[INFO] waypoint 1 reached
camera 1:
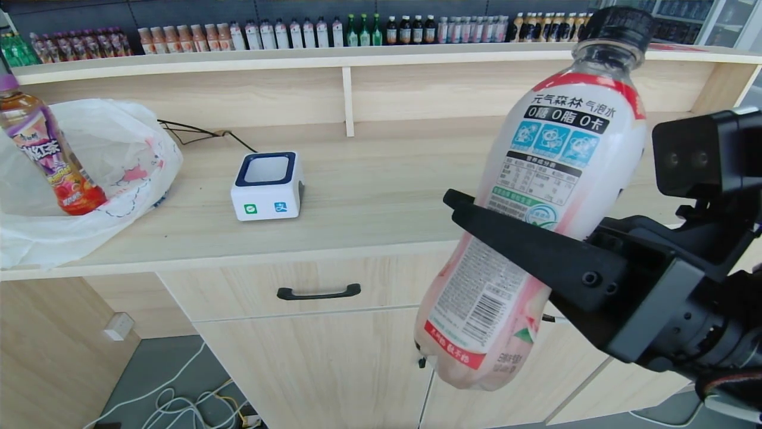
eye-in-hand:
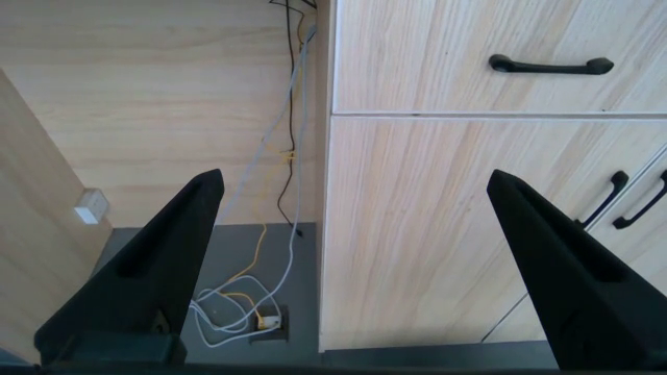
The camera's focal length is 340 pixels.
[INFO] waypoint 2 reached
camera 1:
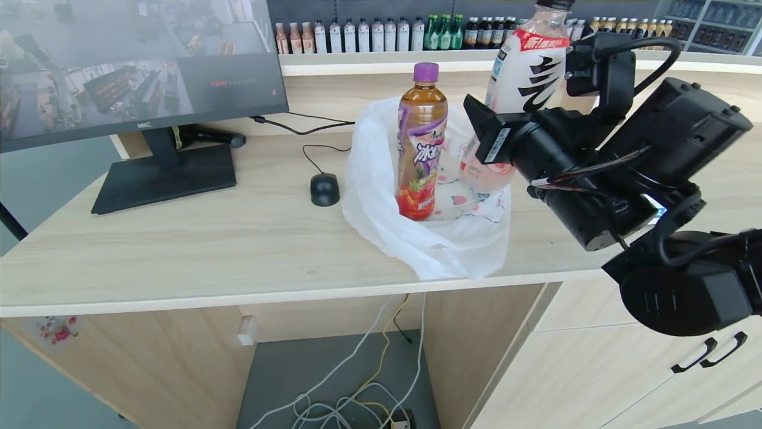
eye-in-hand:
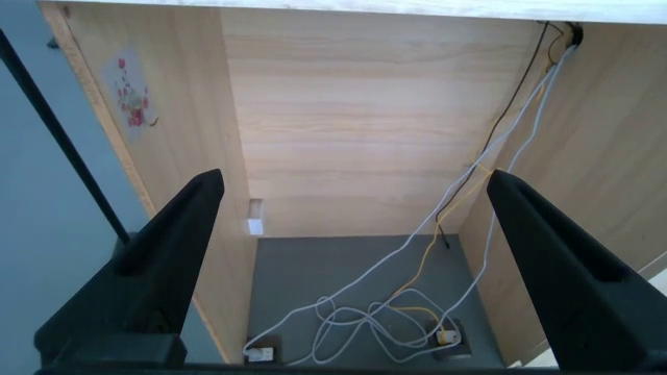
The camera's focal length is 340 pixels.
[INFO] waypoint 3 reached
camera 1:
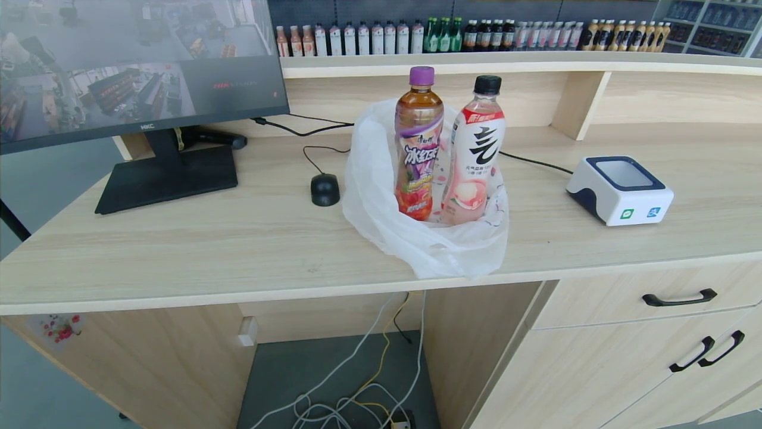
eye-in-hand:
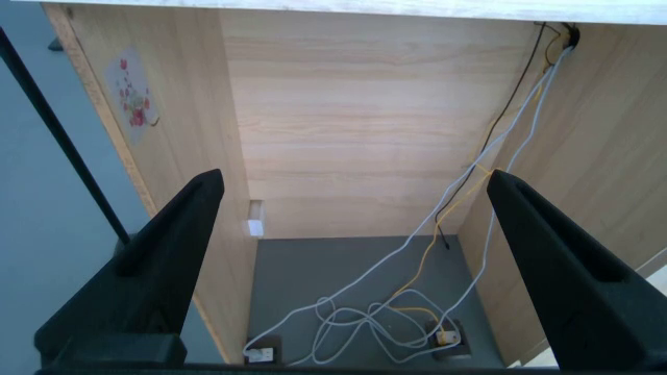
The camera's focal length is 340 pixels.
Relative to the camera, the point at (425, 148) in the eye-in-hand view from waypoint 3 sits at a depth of 99.7 cm.
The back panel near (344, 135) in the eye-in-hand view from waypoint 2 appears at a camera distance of 93.5 cm.
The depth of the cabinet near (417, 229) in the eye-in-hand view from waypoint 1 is 52.4 cm.
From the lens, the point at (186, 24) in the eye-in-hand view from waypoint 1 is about 78.7 cm away.
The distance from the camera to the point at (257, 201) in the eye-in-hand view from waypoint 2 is 107.4 cm.
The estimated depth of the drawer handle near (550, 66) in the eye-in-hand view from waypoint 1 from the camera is 32.5 cm.
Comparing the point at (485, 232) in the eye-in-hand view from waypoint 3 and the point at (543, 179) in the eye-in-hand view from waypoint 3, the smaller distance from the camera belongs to the point at (543, 179) in the eye-in-hand view from waypoint 3.
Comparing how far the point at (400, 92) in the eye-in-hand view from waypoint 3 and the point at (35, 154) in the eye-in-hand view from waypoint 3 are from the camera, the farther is the point at (35, 154) in the eye-in-hand view from waypoint 3.
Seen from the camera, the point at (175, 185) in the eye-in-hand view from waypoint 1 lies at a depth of 115.2 cm.
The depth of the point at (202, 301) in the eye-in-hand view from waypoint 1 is 112.7 cm.
